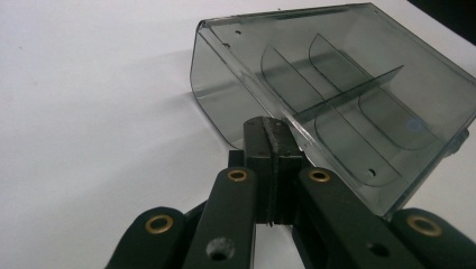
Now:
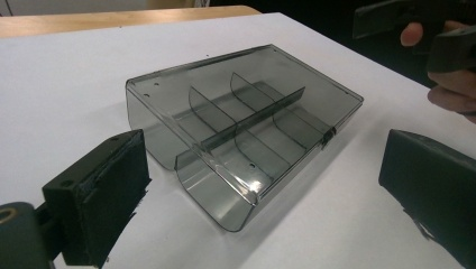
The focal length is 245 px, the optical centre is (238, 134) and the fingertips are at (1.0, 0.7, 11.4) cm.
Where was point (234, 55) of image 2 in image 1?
[325, 10]
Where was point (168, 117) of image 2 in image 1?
[252, 80]
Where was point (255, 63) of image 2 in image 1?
[345, 25]
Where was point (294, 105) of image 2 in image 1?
[383, 87]
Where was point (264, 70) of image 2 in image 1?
[351, 35]
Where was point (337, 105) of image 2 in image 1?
[444, 96]
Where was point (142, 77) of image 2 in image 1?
[219, 20]
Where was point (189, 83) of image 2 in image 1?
[271, 38]
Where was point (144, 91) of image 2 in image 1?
[223, 39]
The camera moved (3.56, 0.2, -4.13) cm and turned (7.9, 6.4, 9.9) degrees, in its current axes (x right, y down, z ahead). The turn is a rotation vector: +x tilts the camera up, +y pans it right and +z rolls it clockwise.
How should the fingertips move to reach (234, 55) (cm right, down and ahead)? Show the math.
Match in image 1: (325, 10)
Lens distortion: small
Corrected for the turn = (325, 10) rotated by (-7.9, -6.4, -9.9) degrees = (274, 43)
Disparity in x = 274 - 234 = 40 px
Pixels from centre = 274 - 238 = 36 px
Depth = (focal length * move right - pixels from centre * move ahead) / disparity = (245 * 3.56 - 36 * (-4.13)) / 40 = (872.2 - (-148.68)) / 40 = 1020.88 / 40 = 25.5 cm
Right of the camera = (x - centre x) * depth / focal length = (234 - 238) * 25.5 / 245 = -0.4 cm
Down from the camera = (y - centre y) * depth / focal length = (55 - 134) * 25.5 / 245 = -8.2 cm
Offset = (right, down, depth) - fingertips = (-0.4, -8.2, 25.5) - (1.0, 0.7, 11.4) = (-1.4, -8.9, 14.1) cm
Between the fingers? no
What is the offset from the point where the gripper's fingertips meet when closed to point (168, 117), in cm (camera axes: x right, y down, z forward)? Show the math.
Match in image 1: (252, 80)
Lens distortion: small
Corrected for the turn = (252, 80) rotated by (-7.9, -6.4, -9.9) degrees = (218, 115)
Disparity in x = 218 - 168 = 50 px
Pixels from centre = 218 - 238 = -20 px
Depth = (focal length * move right - pixels from centre * move ahead) / disparity = (245 * 3.56 - (-20) * (-4.13)) / 50 = (872.2 - 82.6) / 50 = 789.6 / 50 = 15.8 cm
Right of the camera = (x - centre x) * depth / focal length = (168 - 238) * 15.8 / 245 = -4.5 cm
Down from the camera = (y - centre y) * depth / focal length = (117 - 134) * 15.8 / 245 = -1.1 cm
Offset = (right, down, depth) - fingertips = (-4.5, -1.1, 15.8) - (1.0, 0.7, 11.4) = (-5.5, -1.8, 4.4) cm
Between the fingers? no
